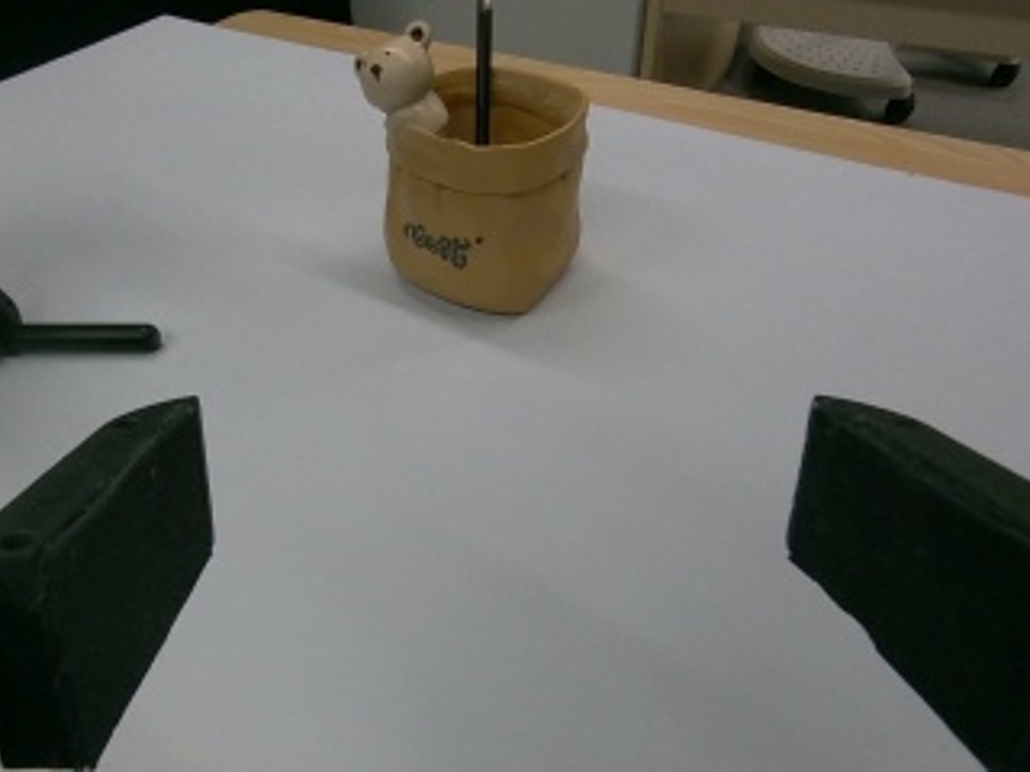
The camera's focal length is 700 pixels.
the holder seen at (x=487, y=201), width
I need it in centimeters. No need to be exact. 7 cm
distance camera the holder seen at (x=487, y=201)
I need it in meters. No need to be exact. 0.26 m
